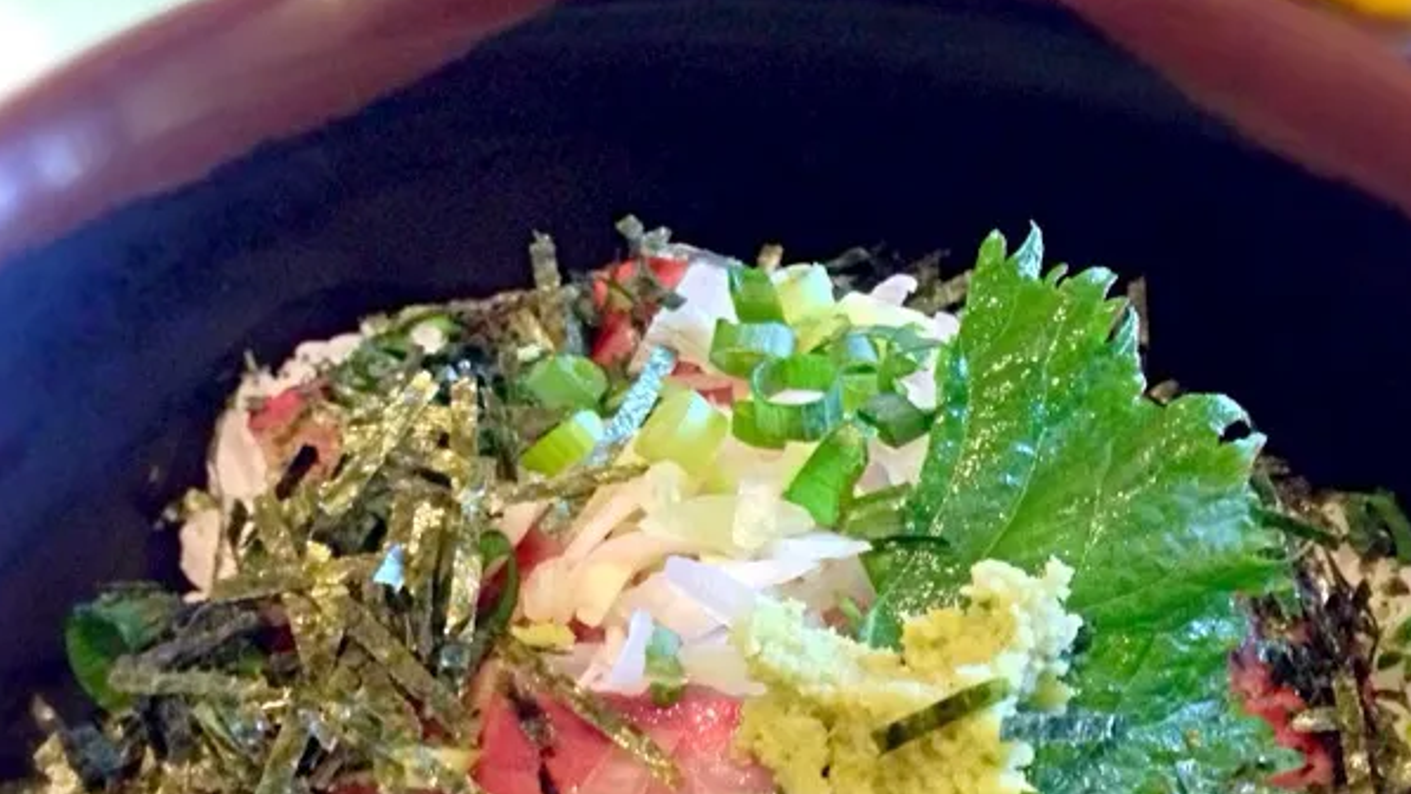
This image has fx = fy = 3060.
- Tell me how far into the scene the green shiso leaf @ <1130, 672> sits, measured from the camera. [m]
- 0.240 metres
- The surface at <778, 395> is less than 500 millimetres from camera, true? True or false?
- True
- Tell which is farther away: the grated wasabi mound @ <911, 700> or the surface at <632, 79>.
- The surface at <632, 79>
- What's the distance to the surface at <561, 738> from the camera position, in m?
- 0.237 metres
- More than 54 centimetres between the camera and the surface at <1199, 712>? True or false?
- False
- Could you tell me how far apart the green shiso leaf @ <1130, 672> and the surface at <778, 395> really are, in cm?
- 3.9 centimetres
